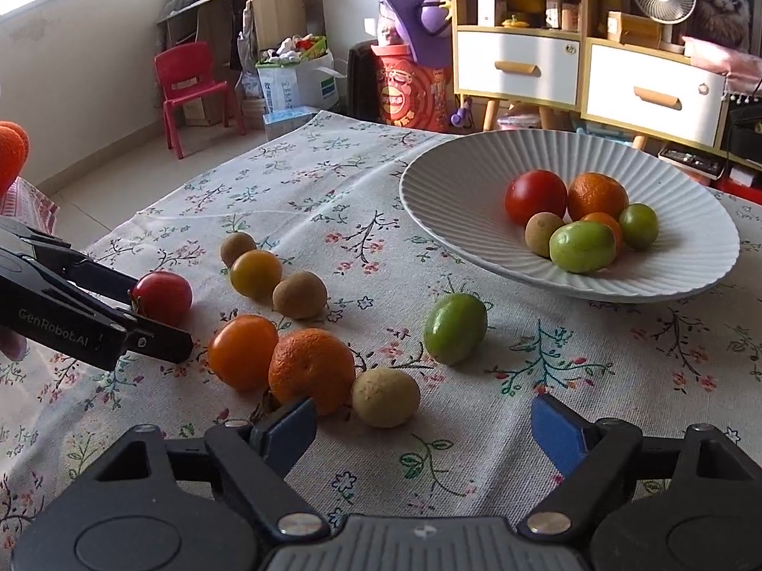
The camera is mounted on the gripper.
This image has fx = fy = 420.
Is the small tan fruit at (299, 297) more than 66 mm wide, edge to edge? Write 1 for yes and 0 for no.
0
